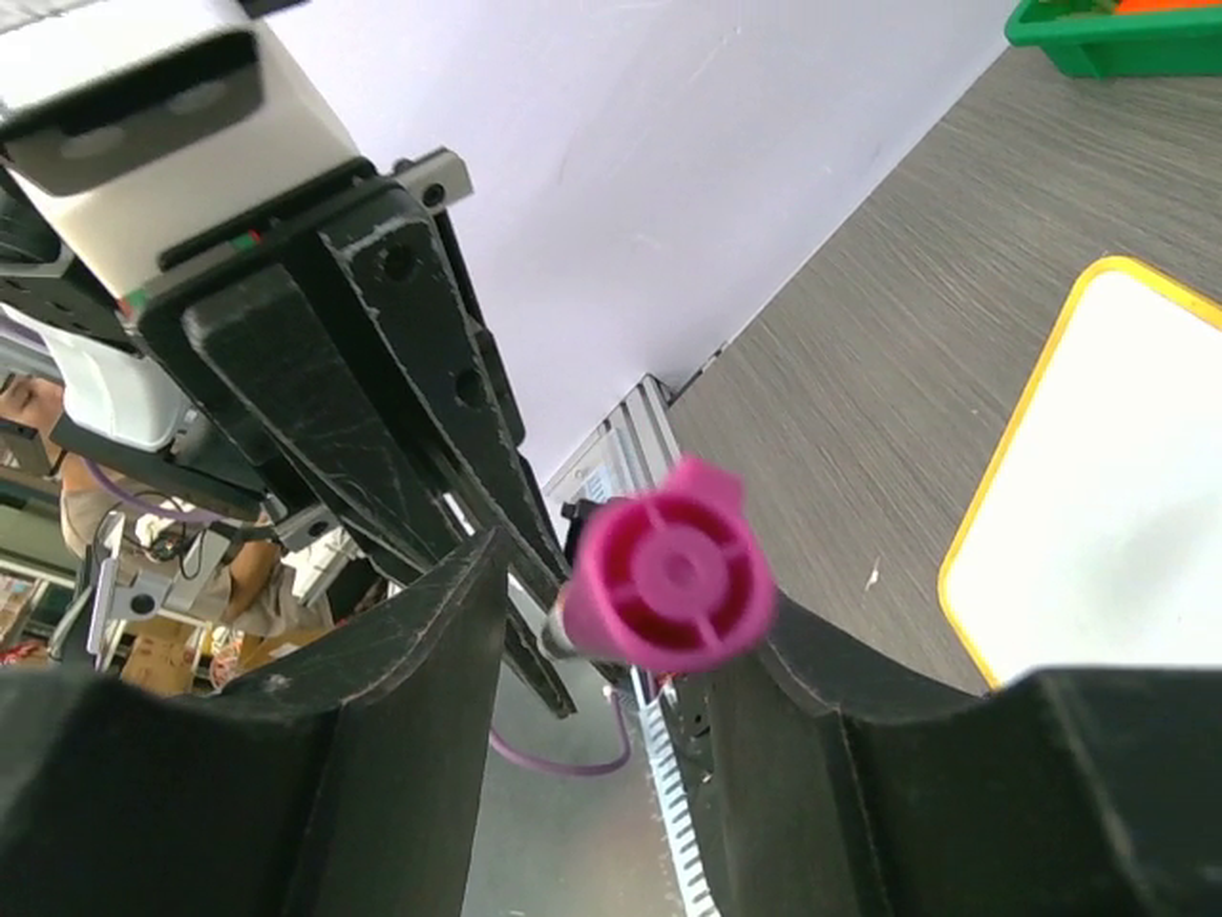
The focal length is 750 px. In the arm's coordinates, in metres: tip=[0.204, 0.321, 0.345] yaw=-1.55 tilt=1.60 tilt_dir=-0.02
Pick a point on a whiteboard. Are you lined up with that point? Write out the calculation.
Whiteboard: pixel (1083, 562)
Where the gripper would land if lowered vertically: (1188, 858)
Offset right in the image ~ 0.031 m (measured parallel to the ground, though from here the point appears left of the landing spot)
Offset up in the image ~ 0.095 m
Image right, in the arm's axes = (cos(yaw), sin(yaw)) = (cos(-1.55), sin(-1.55)) = (0.021, -1.000)
Image up, in the arm's axes = (-sin(yaw), cos(yaw)) = (1.000, 0.021)
Move = offset right * image right + offset up * image up = 0.031 * (0.021, -1.000) + 0.095 * (1.000, 0.021) = (0.096, -0.029) m
Target = tip + move = (0.204, 0.321) + (0.096, -0.029) = (0.300, 0.292) m
Distance to move = sqrt(0.096**2 + (-0.029)**2) = 0.100 m
Lined up (within 0.02 m)? 0.100 >= 0.02, so no
